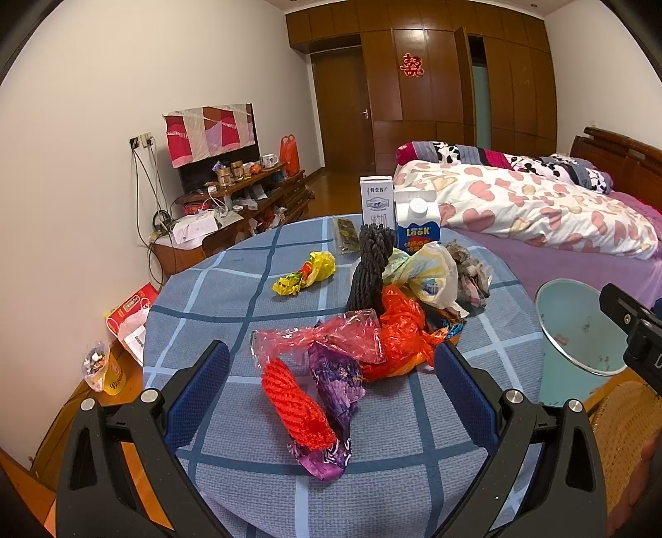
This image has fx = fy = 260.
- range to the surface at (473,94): 2.11 m
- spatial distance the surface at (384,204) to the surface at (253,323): 0.28 m
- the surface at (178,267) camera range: 1.28 m
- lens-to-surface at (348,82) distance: 3.07 m
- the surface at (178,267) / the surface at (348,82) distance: 3.54 m
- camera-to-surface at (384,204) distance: 0.41 m
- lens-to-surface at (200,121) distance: 1.31 m
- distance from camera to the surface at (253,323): 0.34 m
